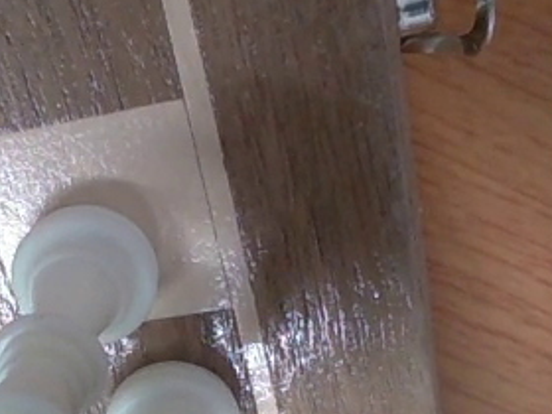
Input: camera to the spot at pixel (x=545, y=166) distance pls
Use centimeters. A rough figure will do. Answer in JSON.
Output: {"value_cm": 13}
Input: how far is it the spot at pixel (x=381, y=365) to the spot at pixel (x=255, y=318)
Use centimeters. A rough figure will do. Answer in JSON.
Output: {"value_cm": 2}
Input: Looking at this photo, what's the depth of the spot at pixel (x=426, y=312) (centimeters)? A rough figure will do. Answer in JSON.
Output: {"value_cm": 11}
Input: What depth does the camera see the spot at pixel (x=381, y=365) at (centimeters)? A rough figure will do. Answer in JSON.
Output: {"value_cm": 11}
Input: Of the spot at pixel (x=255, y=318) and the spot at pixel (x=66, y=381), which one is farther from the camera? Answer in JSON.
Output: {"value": "spot at pixel (x=255, y=318)"}
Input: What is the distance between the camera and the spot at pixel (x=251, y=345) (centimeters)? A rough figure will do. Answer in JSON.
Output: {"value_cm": 11}
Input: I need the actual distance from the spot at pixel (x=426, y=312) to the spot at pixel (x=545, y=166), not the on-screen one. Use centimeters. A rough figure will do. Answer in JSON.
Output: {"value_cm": 3}
